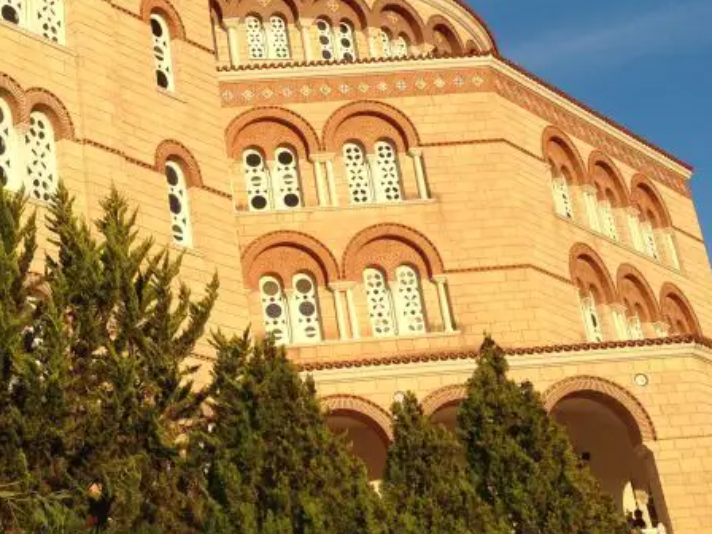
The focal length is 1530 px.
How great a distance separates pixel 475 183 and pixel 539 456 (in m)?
11.7

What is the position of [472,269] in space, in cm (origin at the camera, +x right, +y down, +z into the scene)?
(191, 3, 2557)

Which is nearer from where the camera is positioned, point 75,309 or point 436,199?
point 75,309

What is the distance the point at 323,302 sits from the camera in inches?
1007

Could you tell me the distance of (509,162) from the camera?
87.5ft

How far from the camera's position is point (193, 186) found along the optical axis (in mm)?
22068

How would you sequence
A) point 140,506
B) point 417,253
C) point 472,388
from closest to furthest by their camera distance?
point 140,506, point 472,388, point 417,253

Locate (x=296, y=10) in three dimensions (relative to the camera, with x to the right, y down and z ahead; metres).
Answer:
(-1.20, -5.22, 30.93)

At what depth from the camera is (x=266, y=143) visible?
87.1 feet

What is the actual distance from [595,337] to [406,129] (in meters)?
4.91

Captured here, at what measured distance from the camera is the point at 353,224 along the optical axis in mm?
25973

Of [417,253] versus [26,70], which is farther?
[417,253]

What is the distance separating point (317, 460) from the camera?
536 inches

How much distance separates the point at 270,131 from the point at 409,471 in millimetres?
12744

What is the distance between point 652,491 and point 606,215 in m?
9.11

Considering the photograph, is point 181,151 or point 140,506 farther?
point 181,151

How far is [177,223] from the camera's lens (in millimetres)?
21694

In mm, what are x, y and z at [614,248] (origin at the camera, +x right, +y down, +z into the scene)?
(4778, -361, 29139)

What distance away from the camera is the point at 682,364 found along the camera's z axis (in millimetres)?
21881

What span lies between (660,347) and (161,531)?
1127 cm

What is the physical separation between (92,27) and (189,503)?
9.80 meters

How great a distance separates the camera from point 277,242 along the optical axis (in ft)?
84.5

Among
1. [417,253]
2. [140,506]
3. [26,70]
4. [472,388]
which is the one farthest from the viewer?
[417,253]
